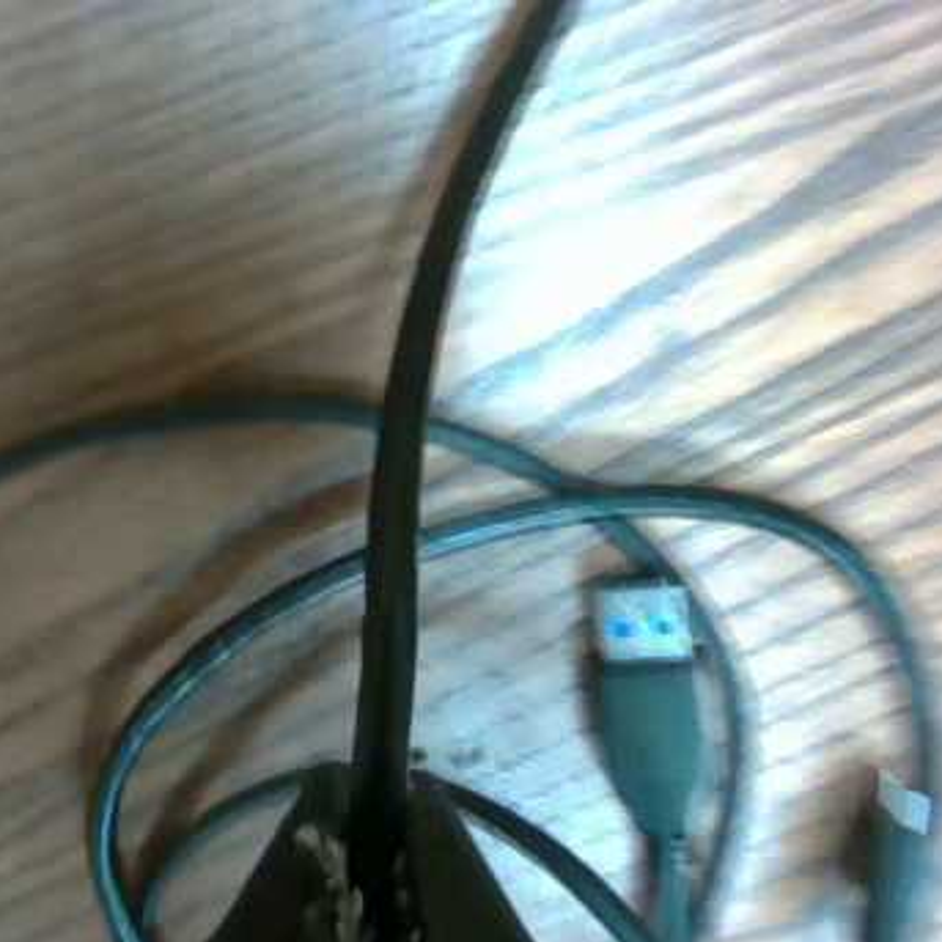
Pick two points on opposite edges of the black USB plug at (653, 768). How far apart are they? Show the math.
Physical span ≈ 1.4 cm
Edge pixels: (610, 772), (700, 765)
Span in pixels = √((700 − 610)² + (772 − 765)²) = 90 px
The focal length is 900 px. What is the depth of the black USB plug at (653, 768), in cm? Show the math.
Depth = focal length × physical span ÷ span in pixels = 900 × 1.4 ÷ 90 = 14.0 cm
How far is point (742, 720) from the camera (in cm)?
14.5
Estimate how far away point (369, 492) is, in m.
0.131
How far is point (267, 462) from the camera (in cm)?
13.0
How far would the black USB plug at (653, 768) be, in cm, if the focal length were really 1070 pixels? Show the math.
Depth = focal length × physical span ÷ span in pixels = 1070 × 1.4 ÷ 90 = 16.6 cm
